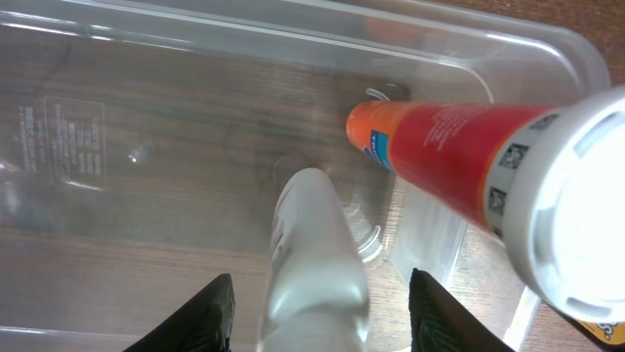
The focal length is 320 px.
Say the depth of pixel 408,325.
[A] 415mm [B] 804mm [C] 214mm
C
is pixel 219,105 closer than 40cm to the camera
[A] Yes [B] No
A
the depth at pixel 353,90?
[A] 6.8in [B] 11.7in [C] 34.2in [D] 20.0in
A
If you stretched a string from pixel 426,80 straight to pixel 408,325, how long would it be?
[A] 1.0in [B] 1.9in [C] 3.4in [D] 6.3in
D
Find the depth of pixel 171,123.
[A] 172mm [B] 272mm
A
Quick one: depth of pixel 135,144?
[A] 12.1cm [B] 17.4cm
B
